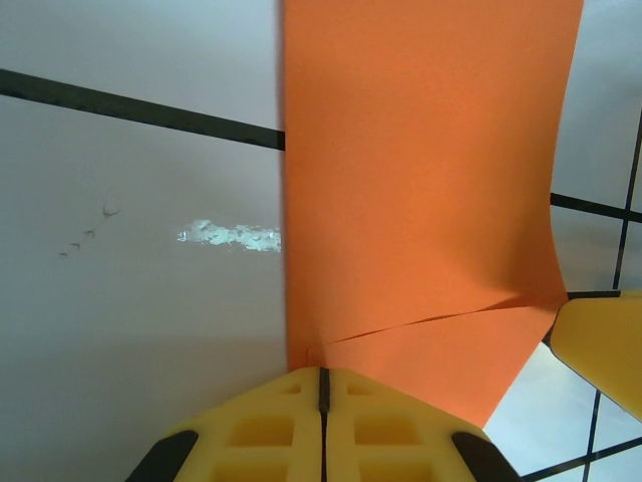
1. How far away is the paper at (421, 181) from the hand's fingertips? Answer in a sentence.
Measured from the fingertips, the paper at (421, 181) is 5.7 cm away.
